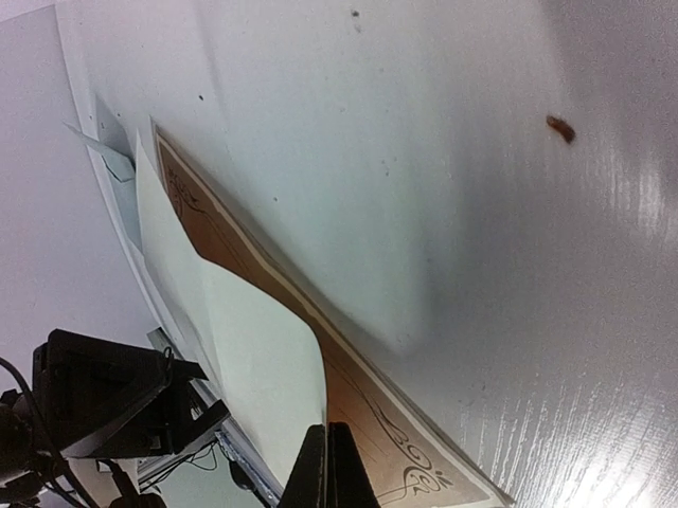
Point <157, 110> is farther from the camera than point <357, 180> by 7 centimetres.
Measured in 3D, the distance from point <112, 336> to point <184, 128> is 73 centimetres.
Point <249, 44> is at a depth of 7 centimetres.
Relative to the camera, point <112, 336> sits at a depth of 67 centimetres.
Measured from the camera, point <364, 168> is 6 centimetres away.
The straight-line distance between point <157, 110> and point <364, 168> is 12 centimetres.
